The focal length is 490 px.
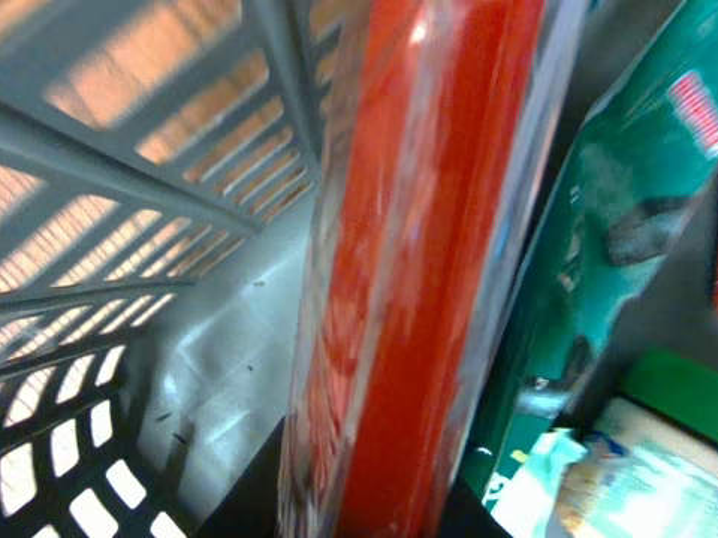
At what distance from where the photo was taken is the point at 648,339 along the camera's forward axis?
24.9cm

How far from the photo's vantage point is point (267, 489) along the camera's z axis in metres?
0.06

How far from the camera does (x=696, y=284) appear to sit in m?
0.25

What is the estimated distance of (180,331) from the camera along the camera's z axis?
0.787 feet

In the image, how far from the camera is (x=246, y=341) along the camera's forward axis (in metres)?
0.25

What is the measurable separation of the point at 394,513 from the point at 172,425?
0.21 m

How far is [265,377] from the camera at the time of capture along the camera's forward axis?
24.6 centimetres

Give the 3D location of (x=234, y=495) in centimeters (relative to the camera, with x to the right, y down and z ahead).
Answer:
(-1.6, 3.0, 6.3)

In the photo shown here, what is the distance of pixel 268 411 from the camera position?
9.65 inches

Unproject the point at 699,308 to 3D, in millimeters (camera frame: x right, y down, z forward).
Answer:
(175, 20, 251)

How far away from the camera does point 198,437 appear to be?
24.3 centimetres

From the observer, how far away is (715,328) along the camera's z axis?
0.25 meters

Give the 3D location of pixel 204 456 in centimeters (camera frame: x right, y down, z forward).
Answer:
(-7.8, 9.5, 24.2)
